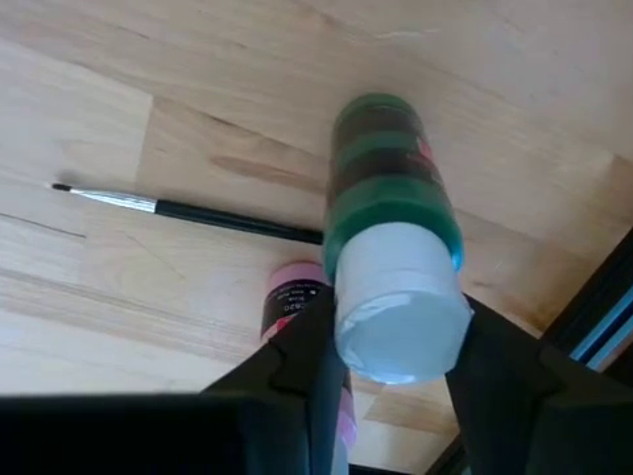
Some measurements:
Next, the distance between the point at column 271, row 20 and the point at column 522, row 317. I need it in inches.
About 7.1 in
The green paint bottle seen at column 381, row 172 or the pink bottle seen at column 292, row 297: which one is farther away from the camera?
The pink bottle
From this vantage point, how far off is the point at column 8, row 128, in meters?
About 0.160 m
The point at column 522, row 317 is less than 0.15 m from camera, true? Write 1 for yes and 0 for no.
0
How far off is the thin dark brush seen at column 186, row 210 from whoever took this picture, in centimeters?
About 17.4 cm
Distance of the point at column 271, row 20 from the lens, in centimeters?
About 14.1 cm
